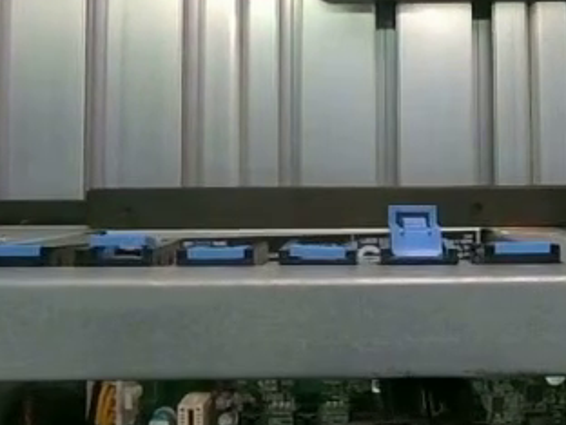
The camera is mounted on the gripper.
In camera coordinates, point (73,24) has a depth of 30.1 cm.
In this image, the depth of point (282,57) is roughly 29.1 cm.
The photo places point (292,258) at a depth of 14.4 cm.
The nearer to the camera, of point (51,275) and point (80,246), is point (51,275).
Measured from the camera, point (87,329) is 12.6 cm away.
